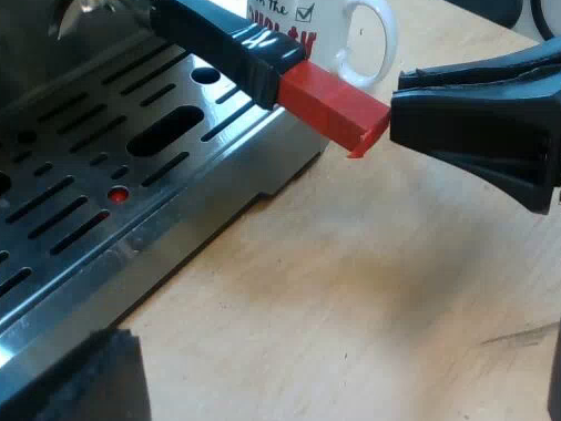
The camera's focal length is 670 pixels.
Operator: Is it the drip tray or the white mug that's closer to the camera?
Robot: drip tray
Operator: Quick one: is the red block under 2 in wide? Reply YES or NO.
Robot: YES.
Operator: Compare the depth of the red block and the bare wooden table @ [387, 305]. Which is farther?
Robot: bare wooden table
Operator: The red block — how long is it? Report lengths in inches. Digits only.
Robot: 1.9
